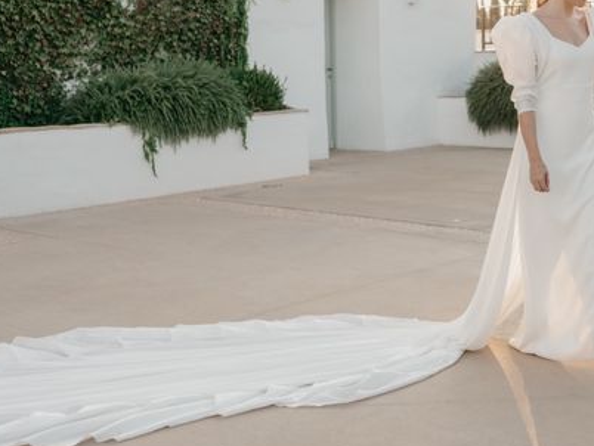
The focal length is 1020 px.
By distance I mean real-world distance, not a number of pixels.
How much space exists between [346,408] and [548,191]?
128 centimetres

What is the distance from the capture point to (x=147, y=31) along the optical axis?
11.8 metres

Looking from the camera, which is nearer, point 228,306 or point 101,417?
point 101,417

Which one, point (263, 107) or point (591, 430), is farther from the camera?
point (263, 107)

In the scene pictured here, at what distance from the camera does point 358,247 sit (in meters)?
7.39

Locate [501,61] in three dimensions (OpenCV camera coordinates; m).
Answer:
(0.89, -0.71, 4.41)

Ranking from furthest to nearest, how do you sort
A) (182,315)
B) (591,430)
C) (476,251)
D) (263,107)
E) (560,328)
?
1. (263,107)
2. (476,251)
3. (182,315)
4. (560,328)
5. (591,430)

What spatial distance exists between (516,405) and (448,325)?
0.91 meters

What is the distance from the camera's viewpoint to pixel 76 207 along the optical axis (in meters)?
9.85

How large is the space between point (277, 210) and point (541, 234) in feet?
16.7

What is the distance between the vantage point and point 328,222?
860cm

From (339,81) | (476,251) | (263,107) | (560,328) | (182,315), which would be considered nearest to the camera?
(560,328)

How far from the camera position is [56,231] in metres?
8.53

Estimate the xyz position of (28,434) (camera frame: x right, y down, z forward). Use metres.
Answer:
(-0.95, 0.75, 3.75)

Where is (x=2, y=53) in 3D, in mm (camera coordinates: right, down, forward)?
(-3000, -1728, 10577)

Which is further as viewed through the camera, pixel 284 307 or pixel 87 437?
pixel 284 307

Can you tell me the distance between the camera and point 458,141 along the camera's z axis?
15124mm

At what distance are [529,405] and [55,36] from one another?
829 centimetres

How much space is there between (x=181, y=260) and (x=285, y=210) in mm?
2321

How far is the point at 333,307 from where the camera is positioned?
563cm

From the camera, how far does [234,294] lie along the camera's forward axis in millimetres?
6063

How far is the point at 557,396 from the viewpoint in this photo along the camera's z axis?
4.02 m

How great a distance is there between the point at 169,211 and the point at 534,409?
5.94 metres
